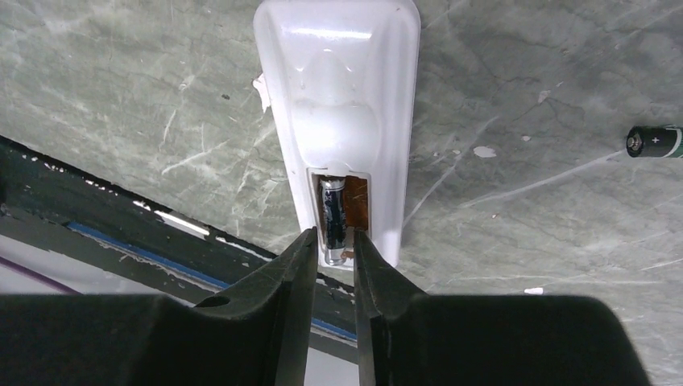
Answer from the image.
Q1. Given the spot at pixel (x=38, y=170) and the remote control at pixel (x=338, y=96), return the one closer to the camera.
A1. The closer one is the remote control at pixel (x=338, y=96).

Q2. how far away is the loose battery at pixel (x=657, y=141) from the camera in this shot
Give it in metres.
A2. I'd estimate 0.110 metres.

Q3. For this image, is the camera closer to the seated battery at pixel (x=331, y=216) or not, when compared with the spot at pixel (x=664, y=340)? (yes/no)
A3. Yes

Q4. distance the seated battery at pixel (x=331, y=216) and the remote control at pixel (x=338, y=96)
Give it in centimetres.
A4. The distance is about 5.5 centimetres.

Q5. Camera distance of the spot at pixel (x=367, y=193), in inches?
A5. Its depth is about 5.4 inches.

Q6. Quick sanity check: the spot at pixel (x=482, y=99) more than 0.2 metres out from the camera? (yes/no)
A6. No

